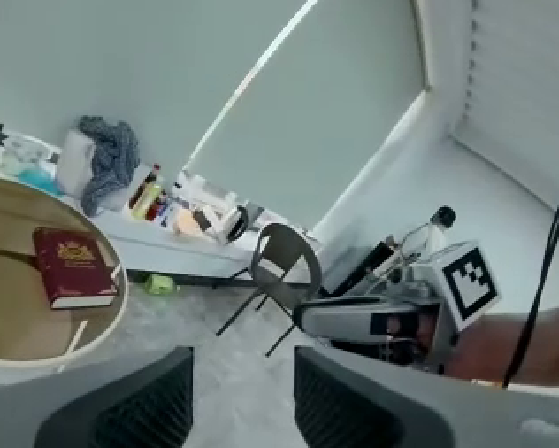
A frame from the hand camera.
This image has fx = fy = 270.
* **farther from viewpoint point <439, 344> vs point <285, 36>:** point <285, 36>
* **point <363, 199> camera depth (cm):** 268
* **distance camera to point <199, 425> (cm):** 91
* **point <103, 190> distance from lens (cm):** 85
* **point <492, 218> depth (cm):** 281
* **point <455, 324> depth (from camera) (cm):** 20
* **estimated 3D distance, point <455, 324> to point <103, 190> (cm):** 105
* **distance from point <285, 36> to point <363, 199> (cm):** 184
